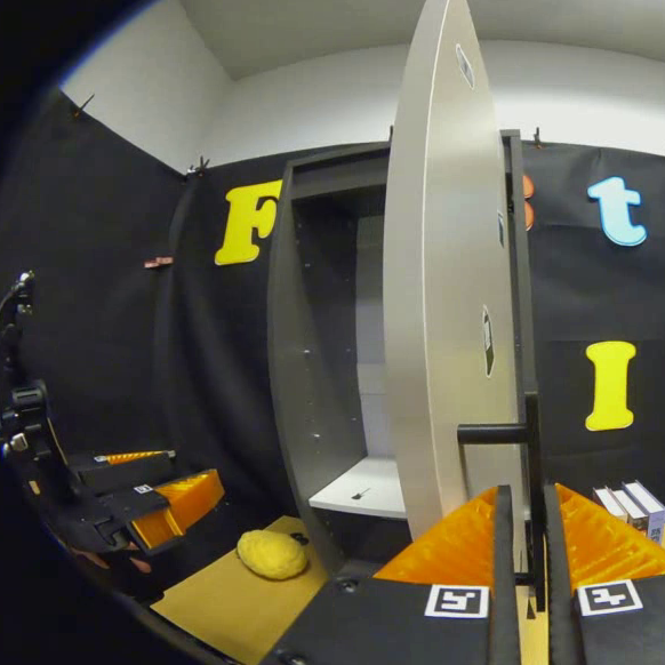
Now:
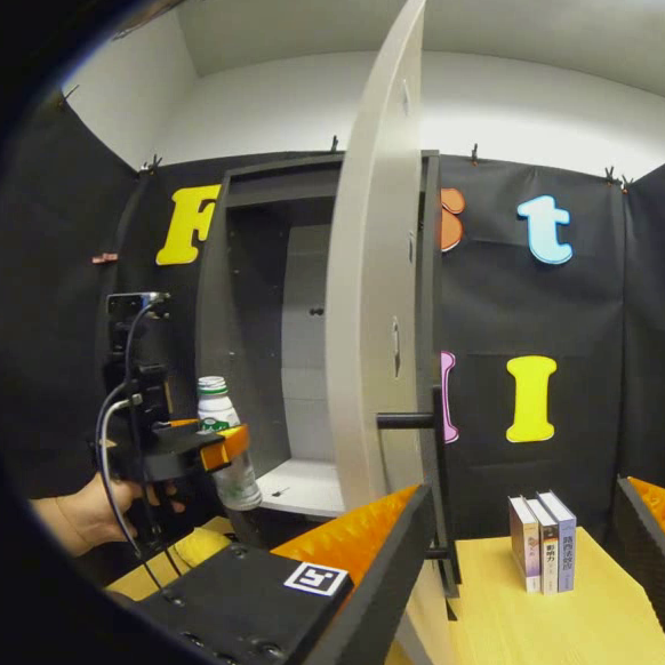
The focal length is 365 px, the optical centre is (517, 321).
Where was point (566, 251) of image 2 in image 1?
[640, 233]
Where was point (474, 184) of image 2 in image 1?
[541, 168]
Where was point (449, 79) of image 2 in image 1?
[498, 65]
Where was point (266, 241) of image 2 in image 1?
[337, 232]
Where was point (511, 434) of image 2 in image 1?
[590, 422]
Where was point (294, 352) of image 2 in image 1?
[368, 347]
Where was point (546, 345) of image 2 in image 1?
[624, 329]
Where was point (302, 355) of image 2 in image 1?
[374, 350]
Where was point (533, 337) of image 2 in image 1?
[611, 322]
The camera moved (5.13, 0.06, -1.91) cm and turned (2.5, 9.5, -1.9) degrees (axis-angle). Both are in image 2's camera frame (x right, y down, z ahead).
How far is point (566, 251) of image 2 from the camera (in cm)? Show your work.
Match in image 1: (640, 233)
Lens distortion: too large to triangulate
Depth by eye ≈ 113.3 cm
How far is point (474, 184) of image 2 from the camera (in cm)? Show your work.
Match in image 1: (541, 168)
Lens distortion: too large to triangulate
Depth by eye ≈ 109.2 cm
